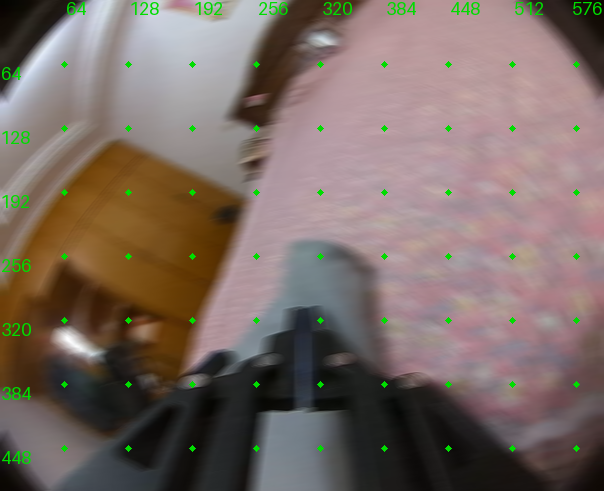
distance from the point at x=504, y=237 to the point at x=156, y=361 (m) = 2.44
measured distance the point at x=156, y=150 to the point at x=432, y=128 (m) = 3.18
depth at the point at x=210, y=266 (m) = 2.29
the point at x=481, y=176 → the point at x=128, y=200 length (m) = 2.80
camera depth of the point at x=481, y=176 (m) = 0.09
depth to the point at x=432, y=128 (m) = 0.14
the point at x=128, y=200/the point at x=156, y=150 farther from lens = point at x=156, y=150
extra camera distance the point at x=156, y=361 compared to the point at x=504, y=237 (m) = 1.64
